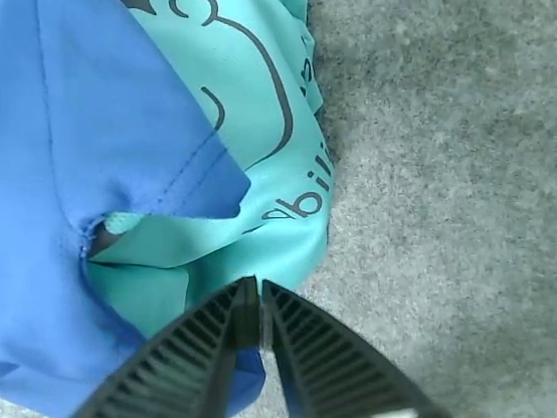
**Question:** quick check: the blue shirt at (54,172) or the teal shirt at (265,100) closer to cam?
A) the teal shirt
B) the blue shirt
**Answer:** B

**Question:** Check which of the point at (380,75) and the point at (69,60) is farther from the camera.
A) the point at (380,75)
B) the point at (69,60)
**Answer:** A

**Question:** Depth reading at the point at (523,249)?
A) 9 cm
B) 23 cm
C) 15 cm
**Answer:** B

**Question:** what's the real distance the blue shirt at (54,172) to the teal shirt at (265,100)
A) 7 cm
B) 4 cm
**Answer:** A

**Question:** Tell me how far it is between the point at (69,60) and the point at (380,75).
A) 8 cm
B) 14 cm
**Answer:** B

**Question:** Between the point at (540,80) and the point at (162,55), which is at greater depth?
A) the point at (162,55)
B) the point at (540,80)
**Answer:** B

**Question:** How much distance lies between the point at (513,159) and the point at (410,232), point to point?
A) 6 cm
B) 10 cm
**Answer:** A

